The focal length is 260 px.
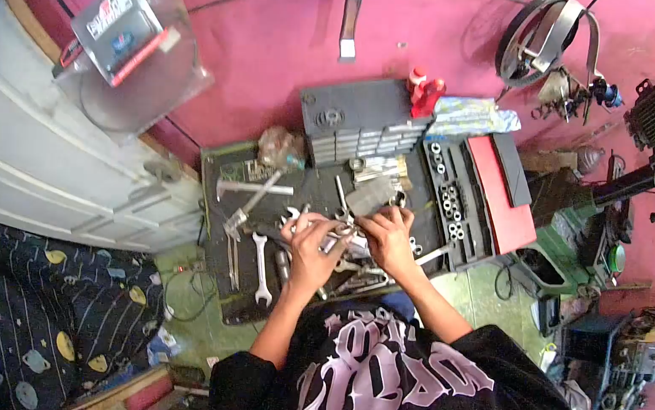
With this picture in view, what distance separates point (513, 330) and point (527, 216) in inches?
45.05

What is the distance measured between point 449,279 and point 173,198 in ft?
4.687

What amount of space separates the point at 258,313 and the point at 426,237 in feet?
1.654

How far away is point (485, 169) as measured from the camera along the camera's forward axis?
2.297 feet

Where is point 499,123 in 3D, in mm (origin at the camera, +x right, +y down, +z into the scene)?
(544, -253, 667)

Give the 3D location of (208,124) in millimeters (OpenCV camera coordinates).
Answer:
(-325, -212, 627)

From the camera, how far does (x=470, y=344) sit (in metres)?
0.360

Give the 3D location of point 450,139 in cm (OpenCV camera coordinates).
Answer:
(37.7, -20.1, 72.5)

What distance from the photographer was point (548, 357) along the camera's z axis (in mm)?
1096

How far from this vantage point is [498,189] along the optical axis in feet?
2.223

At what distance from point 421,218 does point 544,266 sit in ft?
4.044

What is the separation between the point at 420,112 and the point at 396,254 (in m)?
0.303

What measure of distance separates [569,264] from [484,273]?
1.830 feet

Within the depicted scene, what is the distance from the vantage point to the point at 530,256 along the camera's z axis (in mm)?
1243

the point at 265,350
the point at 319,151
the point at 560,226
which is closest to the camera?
the point at 265,350

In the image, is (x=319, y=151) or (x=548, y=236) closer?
(x=319, y=151)

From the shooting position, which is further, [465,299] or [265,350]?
[465,299]

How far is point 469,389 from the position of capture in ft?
0.674

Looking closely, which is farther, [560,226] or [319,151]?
[560,226]

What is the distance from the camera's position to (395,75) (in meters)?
0.585

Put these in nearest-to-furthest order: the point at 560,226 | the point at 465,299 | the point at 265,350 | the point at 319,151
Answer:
the point at 265,350 < the point at 319,151 < the point at 560,226 < the point at 465,299

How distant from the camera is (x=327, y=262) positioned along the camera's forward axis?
43.0cm

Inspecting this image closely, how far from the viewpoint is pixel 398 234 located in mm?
466
